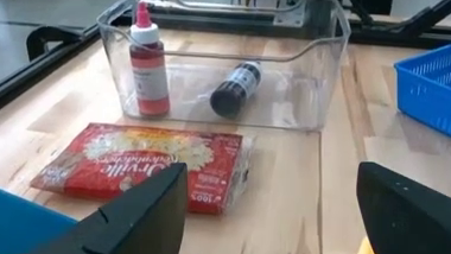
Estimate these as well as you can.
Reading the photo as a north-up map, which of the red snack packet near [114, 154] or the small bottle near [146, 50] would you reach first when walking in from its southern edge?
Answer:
the red snack packet
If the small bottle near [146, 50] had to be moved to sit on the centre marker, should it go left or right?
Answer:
right
